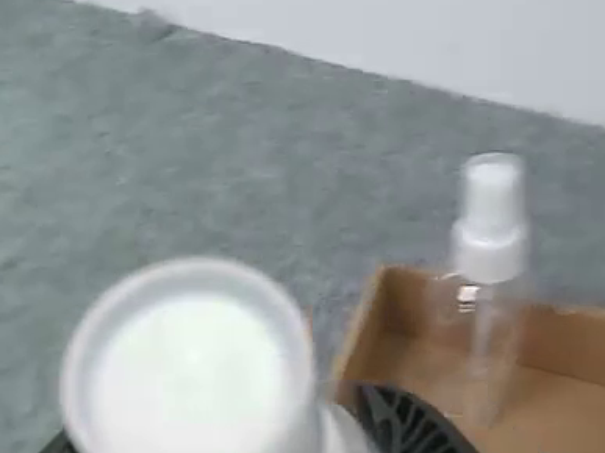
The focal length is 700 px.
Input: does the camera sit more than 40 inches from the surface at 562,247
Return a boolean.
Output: False
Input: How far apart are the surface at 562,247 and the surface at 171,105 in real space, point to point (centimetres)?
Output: About 32.4 centimetres.
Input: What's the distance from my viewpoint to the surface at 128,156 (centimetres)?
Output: About 54.6 centimetres.
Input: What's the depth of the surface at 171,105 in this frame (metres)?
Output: About 0.585 metres.
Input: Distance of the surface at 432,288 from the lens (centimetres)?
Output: About 39.3 centimetres.
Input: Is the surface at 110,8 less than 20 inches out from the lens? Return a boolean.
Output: False
